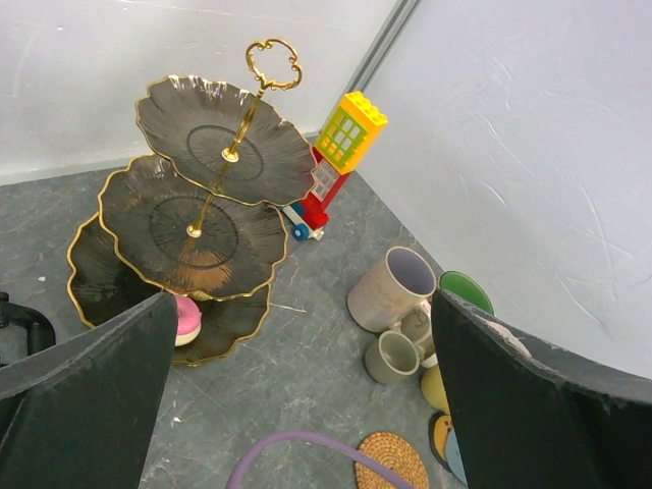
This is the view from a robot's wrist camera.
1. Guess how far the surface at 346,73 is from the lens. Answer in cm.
90.1 cm
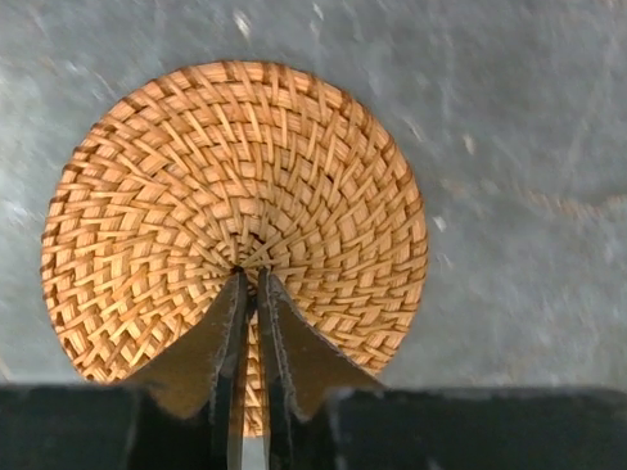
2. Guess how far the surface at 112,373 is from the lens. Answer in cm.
15.0 cm
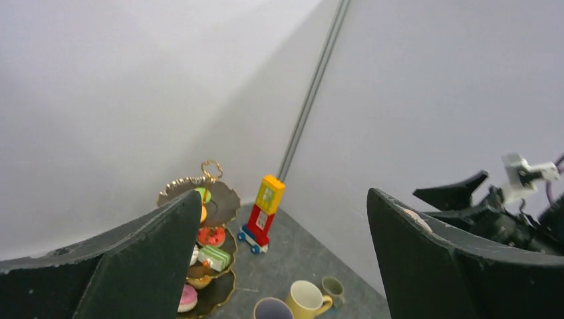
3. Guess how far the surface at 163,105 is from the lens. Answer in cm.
71.5 cm
